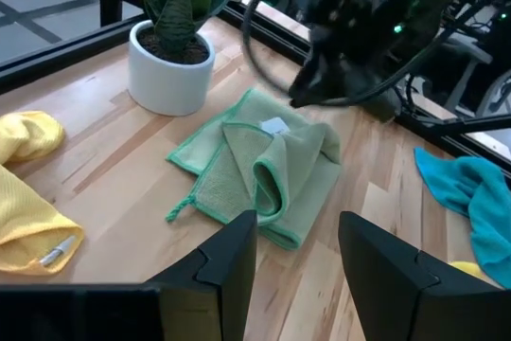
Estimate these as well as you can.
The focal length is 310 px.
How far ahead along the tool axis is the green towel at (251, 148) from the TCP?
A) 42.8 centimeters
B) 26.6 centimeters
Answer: B
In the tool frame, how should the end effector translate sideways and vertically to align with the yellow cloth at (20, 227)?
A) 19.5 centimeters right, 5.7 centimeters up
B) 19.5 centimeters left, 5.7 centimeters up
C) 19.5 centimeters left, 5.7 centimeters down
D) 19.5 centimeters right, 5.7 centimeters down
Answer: C
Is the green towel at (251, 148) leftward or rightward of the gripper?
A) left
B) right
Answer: A
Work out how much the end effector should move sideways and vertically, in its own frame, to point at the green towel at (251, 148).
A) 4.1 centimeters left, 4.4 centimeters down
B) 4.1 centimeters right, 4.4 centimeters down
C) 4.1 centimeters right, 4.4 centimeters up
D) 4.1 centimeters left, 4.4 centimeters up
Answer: A
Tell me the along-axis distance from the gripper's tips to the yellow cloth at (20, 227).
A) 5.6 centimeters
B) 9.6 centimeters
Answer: B
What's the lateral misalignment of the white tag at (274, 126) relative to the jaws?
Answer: 1.2 centimeters left
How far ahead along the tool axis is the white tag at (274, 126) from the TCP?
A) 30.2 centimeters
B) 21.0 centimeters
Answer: A
